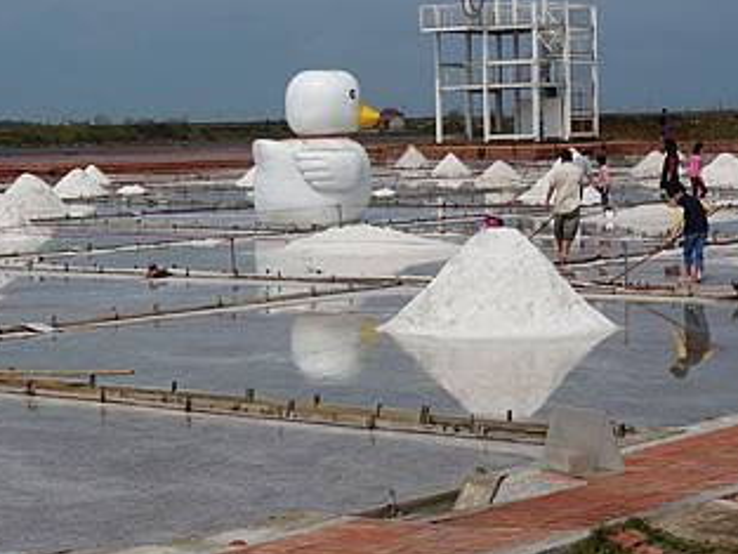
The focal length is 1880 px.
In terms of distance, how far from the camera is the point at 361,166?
30.5m

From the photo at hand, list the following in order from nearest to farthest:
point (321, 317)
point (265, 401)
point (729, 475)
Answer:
point (729, 475) → point (265, 401) → point (321, 317)

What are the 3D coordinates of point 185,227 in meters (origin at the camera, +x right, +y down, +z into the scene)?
(-3.08, -0.83, 31.43)

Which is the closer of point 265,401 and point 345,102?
point 265,401

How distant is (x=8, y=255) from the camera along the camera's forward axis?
25433mm

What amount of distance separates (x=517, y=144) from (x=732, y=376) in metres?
43.8

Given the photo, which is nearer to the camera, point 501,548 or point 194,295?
point 501,548

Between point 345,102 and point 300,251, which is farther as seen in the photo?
point 345,102

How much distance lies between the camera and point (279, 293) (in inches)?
769

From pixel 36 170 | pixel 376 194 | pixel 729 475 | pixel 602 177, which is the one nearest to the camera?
pixel 729 475

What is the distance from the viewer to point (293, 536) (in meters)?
7.77

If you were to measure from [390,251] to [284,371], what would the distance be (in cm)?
1056

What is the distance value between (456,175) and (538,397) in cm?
3712

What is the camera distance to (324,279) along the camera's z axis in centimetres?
2077

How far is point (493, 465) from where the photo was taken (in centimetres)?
981

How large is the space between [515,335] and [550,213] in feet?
24.0

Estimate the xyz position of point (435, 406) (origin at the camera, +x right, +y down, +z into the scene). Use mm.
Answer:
(409, 805, 11728)

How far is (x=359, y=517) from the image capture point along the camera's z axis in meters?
8.24

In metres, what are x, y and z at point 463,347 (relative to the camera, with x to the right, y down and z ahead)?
(0.73, 0.54, 14.54)

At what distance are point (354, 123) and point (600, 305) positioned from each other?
14136 millimetres

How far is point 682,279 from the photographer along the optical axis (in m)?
19.3

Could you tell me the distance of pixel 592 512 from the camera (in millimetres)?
8067

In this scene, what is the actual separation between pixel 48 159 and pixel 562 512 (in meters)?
69.1
